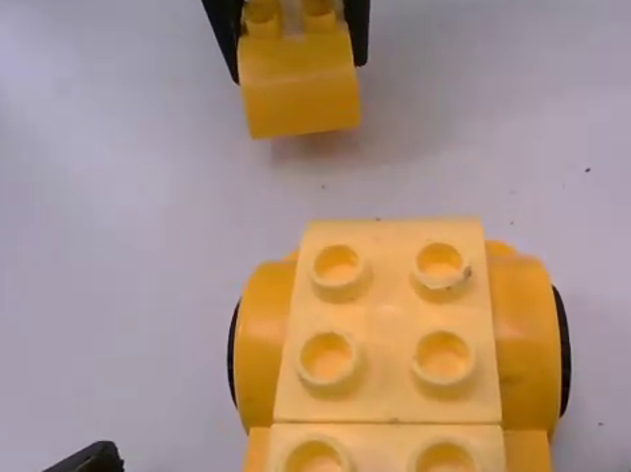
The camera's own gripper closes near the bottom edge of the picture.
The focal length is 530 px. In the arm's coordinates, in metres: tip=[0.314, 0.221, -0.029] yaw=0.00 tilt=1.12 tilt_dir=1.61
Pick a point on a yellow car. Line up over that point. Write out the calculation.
Yellow car: pixel (394, 397)
Where the gripper would land: (378, 468)
Gap right in the picture ≈ 0.004 m
Gap up in the picture ≈ 0.001 m
Picture right, in the arm's axes = (cos(yaw), sin(yaw)) = (cos(0.00), sin(0.00)) = (1.000, 0.000)
Picture up, in the arm's axes = (-sin(yaw), cos(yaw)) = (0.000, 1.000)
Move = gap right × picture right + gap up × picture up = 0.004 × (1.000, 0.000) + 0.001 × (0.000, 1.000) = (0.004, 0.001) m
New position = tip + move = (0.314, 0.221) + (0.004, 0.001) = (0.318, 0.222) m
Distance to move = √(0.004² + 0.001²) = 0.004 m
Lined up to begin with (within 0.02 m)? 0.004 < 0.02, so yes
